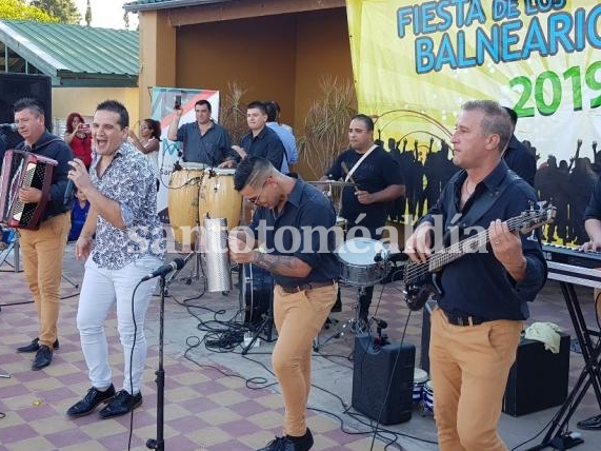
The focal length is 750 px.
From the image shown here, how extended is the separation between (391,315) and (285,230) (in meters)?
3.91

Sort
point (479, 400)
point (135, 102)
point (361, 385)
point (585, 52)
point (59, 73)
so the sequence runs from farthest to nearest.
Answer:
point (135, 102)
point (59, 73)
point (585, 52)
point (361, 385)
point (479, 400)

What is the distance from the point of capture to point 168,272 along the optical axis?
3797 mm

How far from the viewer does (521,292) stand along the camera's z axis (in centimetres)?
312

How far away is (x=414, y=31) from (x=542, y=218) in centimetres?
656

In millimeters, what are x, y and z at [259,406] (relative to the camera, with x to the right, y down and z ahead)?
(-288, 1268, 5240)

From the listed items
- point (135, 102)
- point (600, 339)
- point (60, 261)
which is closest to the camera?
point (600, 339)

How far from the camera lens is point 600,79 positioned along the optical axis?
7.33 metres

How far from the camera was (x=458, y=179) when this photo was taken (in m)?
3.52

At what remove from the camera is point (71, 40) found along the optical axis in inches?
663

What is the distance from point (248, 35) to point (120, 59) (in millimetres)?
3555

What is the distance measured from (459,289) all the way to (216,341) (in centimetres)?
365

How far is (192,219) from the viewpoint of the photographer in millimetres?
8365

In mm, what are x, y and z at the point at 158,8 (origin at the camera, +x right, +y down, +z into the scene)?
(-2460, -3746, 13011)

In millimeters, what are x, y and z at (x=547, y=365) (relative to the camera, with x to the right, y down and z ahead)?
(1714, 967, 5153)

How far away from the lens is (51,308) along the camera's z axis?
599 centimetres

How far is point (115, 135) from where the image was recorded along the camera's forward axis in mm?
4772

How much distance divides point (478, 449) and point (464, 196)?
3.68 feet

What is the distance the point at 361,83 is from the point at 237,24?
5248 millimetres

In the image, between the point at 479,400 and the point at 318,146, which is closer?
the point at 479,400

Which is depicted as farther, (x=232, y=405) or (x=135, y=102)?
(x=135, y=102)

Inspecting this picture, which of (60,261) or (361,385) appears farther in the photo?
(60,261)

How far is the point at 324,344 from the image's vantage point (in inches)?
258
